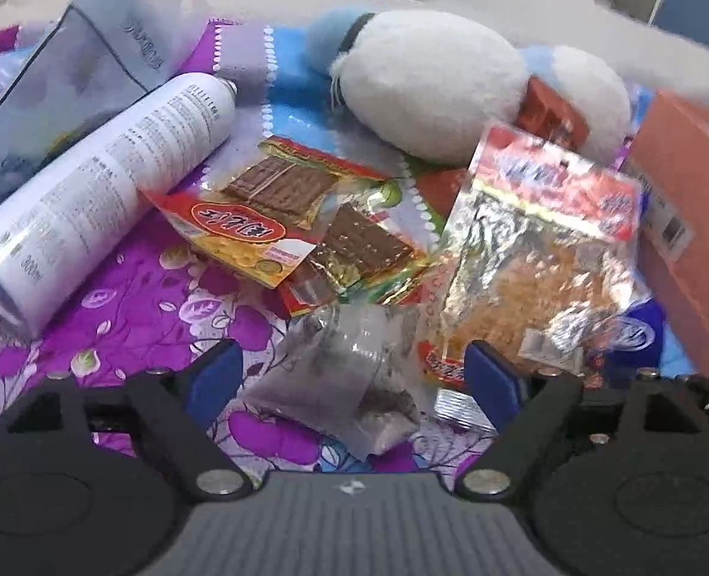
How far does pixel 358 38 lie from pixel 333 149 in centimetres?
8.4

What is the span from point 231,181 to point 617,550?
0.270 m

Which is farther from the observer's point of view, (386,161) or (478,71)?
(386,161)

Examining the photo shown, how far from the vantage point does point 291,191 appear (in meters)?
0.261

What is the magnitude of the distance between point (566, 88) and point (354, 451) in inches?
10.77

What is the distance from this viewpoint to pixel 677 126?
0.236 m

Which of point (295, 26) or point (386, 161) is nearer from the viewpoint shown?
point (386, 161)

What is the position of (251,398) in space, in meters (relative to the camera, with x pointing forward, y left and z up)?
(0.178, 0.042, -0.046)

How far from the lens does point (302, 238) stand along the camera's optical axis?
228 millimetres

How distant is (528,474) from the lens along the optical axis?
0.066 m

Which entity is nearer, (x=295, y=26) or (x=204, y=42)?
(x=204, y=42)

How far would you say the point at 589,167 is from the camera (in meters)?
0.245

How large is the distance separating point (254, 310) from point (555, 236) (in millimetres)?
161

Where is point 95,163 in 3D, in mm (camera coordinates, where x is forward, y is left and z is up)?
(192, 129, 59)

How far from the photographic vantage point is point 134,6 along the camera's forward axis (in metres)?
0.195

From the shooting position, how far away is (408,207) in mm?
284

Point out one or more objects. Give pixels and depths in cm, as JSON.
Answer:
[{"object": "white plush toy", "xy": [428, 87], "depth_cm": 26.2}, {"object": "grey crumpled packet", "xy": [350, 377], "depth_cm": 16.4}, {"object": "red header", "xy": [551, 178], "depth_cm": 24.4}, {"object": "white spray can", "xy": [108, 202], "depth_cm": 19.6}, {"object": "purple floral bedspread", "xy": [127, 322], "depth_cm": 19.3}]

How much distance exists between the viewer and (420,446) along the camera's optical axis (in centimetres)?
19.0
